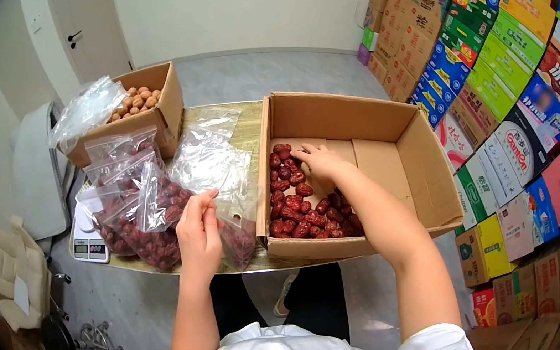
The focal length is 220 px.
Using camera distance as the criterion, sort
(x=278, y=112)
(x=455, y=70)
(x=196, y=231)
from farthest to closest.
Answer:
(x=455, y=70) → (x=278, y=112) → (x=196, y=231)

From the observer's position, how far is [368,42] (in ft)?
6.742

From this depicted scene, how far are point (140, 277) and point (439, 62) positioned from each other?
8.221 ft

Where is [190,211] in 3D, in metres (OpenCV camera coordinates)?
(-0.118, 0.048, 0.268)

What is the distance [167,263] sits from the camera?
403 millimetres

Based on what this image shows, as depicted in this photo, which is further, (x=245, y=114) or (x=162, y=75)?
(x=245, y=114)

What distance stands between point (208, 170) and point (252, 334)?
1.451 ft

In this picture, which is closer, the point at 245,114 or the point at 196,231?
the point at 196,231

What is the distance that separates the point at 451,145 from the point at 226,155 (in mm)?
1526

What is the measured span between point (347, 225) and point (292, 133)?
0.283 m

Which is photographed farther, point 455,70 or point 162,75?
point 455,70

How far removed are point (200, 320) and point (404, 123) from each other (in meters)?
0.663

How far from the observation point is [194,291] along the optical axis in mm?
267

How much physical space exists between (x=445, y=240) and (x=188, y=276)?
1.538 metres

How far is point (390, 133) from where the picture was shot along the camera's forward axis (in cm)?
57.2

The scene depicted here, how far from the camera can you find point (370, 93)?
1.902 meters

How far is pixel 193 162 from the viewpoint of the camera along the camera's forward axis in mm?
556

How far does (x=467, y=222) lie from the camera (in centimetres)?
102.0

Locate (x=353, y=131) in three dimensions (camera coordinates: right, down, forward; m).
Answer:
(0.204, -0.119, 0.575)

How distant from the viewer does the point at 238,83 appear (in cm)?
192.0

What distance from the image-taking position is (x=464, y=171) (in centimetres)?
109.6

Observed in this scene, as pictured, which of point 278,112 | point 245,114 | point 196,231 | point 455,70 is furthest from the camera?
point 455,70

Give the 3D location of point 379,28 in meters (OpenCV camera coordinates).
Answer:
(1.119, -1.653, 1.882)
